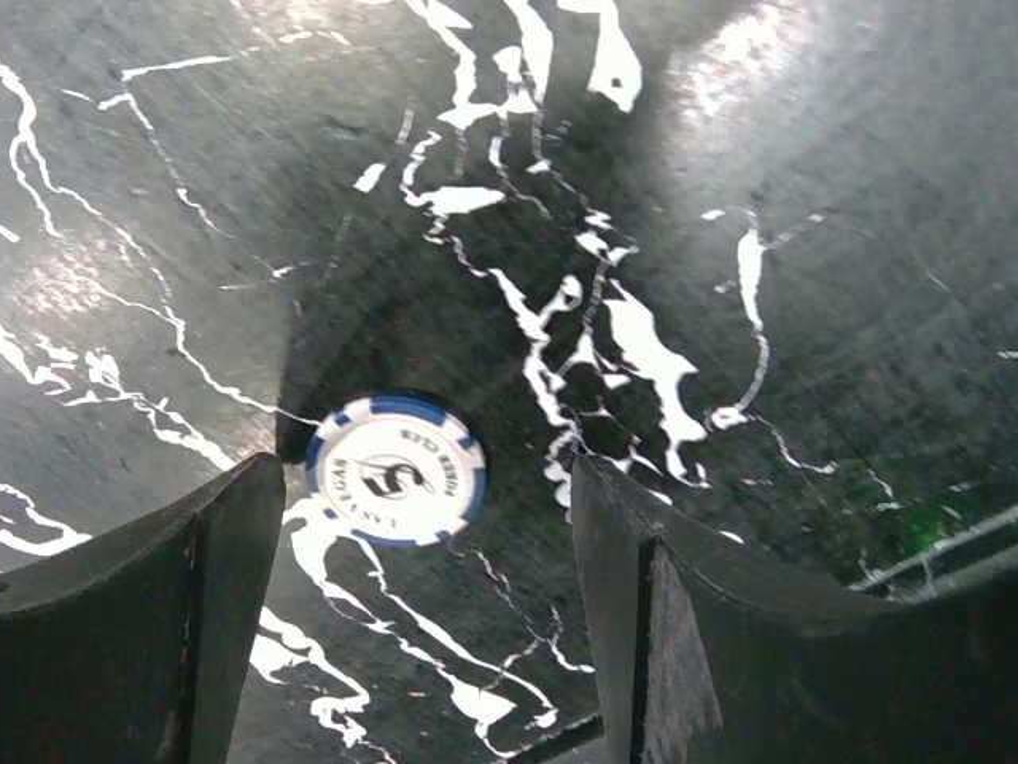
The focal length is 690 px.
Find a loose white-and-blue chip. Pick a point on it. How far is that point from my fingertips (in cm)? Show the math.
Where the fingertips would meet: pixel (422, 470), depth ≈ 14.9 cm
Loose white-and-blue chip: pixel (396, 475), depth ≈ 15.4 cm
Forward = object depth − fingertip depth = 15.4 − 14.9 = 0.5 cm
Right of the fingertips ≈ -0.6 cm
Down from the fingertips ≈ 0.2 cm
Straight-line distance = √(forward² + right² + down²) = √(0.5² + (-0.6)² + 0.2²) = 0.8 cm
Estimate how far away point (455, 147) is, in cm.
11.8
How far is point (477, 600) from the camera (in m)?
0.175
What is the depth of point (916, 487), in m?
0.151
